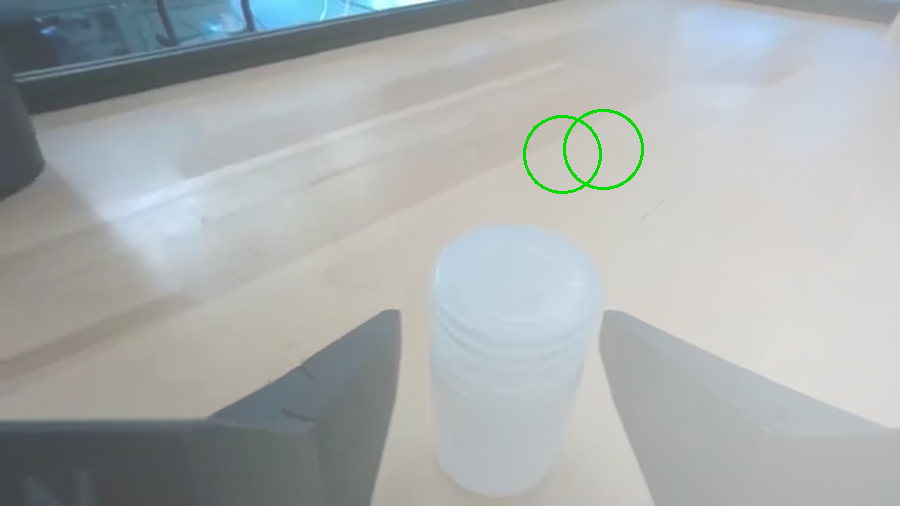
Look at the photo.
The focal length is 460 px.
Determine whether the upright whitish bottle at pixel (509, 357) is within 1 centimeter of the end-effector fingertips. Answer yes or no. No
